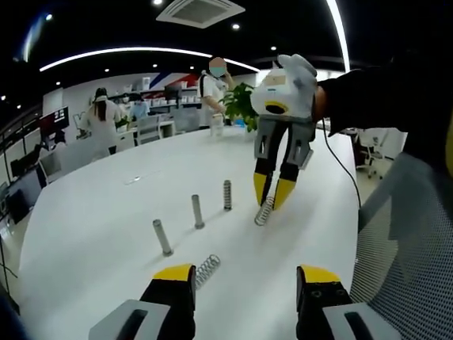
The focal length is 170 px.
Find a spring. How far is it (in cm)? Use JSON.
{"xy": [263, 215], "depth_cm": 22.7}
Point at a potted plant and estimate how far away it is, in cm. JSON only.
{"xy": [236, 99], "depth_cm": 79.7}
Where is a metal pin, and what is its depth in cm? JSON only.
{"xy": [157, 224], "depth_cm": 18.4}
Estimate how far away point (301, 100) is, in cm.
16.1
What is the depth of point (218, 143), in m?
0.827
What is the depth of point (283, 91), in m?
0.152
